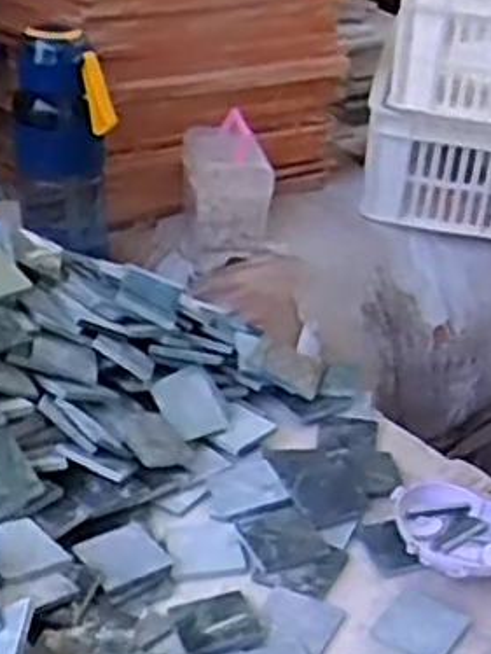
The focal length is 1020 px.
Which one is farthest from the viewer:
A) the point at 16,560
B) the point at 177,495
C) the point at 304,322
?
the point at 304,322

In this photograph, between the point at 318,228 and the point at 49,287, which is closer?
the point at 49,287

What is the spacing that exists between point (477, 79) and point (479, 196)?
0.471 ft

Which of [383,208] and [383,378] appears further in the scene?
[383,208]

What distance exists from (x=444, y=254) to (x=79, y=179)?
526 millimetres

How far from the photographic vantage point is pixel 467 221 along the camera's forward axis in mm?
1324

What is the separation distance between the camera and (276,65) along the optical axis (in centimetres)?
128.5

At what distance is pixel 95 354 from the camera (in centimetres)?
74.2

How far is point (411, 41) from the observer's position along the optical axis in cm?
128.0

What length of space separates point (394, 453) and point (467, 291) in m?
0.626

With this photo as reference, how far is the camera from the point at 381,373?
119.1 centimetres

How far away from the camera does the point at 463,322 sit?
1.234 meters

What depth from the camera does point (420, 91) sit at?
1265 millimetres

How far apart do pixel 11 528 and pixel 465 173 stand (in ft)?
2.813

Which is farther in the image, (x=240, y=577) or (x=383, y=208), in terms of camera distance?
(x=383, y=208)

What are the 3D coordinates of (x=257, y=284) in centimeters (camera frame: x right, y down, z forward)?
(1.4, -4.6, 113.7)

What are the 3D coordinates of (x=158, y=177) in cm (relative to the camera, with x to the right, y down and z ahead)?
(-9.8, -16.9, 120.7)

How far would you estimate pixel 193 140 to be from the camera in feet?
3.807

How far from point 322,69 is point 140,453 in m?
0.762

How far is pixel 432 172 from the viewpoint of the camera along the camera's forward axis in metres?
1.305

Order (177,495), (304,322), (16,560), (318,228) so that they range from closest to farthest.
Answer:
(16,560), (177,495), (304,322), (318,228)

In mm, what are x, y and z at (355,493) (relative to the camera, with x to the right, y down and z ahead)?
(78, 118, 710)

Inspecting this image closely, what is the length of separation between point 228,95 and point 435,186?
28.3cm
